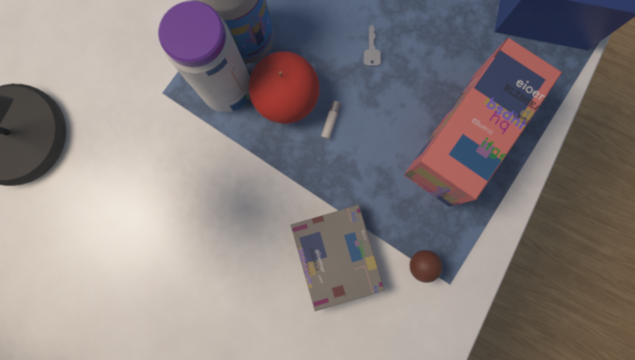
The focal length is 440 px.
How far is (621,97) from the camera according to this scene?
1.319 m

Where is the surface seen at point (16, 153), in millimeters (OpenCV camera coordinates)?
(-337, -30, 488)

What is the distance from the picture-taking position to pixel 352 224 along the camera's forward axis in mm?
463

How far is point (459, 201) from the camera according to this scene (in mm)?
441

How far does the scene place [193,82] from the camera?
0.410 meters

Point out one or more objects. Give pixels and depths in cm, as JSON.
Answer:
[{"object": "box", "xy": [337, 258], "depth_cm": 45.8}, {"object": "battery", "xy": [331, 120], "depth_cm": 49.4}, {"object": "key", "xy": [371, 52], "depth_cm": 51.1}, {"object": "jar", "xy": [205, 55], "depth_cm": 36.5}]

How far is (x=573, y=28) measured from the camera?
47.3 centimetres

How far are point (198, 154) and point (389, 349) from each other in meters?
0.304

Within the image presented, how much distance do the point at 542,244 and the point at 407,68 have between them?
0.983 meters

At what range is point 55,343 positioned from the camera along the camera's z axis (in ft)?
1.564

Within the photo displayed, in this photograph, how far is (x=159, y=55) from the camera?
1.705ft

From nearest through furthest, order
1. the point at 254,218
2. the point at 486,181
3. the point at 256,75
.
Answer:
the point at 486,181 → the point at 256,75 → the point at 254,218

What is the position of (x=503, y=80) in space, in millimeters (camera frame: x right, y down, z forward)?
(177, -94, 414)

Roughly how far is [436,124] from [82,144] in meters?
0.411

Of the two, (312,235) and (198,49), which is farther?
(312,235)

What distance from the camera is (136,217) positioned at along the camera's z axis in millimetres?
494

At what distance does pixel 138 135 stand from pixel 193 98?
77 millimetres

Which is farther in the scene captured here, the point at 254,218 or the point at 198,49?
the point at 254,218
